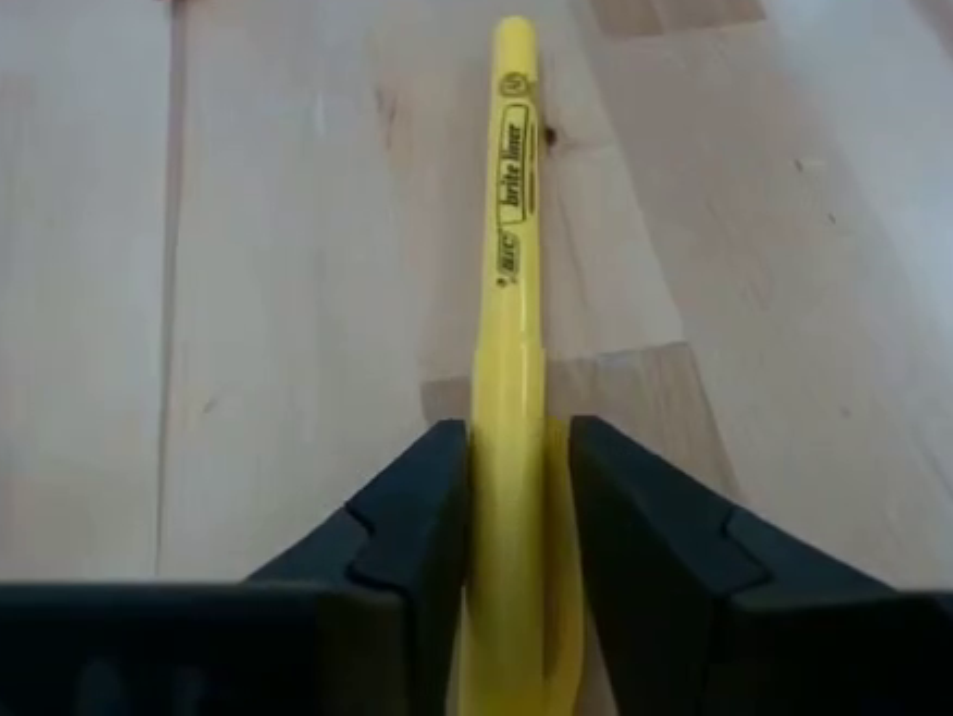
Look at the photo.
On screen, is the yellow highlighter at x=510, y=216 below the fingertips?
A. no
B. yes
A. no
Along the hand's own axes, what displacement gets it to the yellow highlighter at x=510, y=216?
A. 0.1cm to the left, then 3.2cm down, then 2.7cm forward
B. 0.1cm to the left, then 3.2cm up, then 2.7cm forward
B. 0.1cm to the left, then 3.2cm up, then 2.7cm forward
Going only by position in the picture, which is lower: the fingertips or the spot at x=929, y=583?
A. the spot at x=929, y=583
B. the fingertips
A. the spot at x=929, y=583
